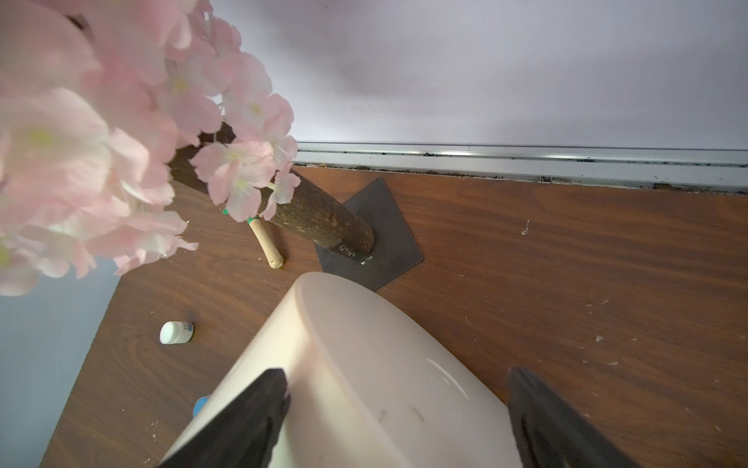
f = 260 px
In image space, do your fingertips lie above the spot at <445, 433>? yes
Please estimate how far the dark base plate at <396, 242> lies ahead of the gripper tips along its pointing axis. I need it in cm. ~26.1 cm
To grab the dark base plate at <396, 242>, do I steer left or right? right
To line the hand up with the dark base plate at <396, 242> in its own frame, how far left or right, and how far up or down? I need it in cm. right: 1.4 cm / down: 8.3 cm
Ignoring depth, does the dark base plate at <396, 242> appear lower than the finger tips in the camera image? no
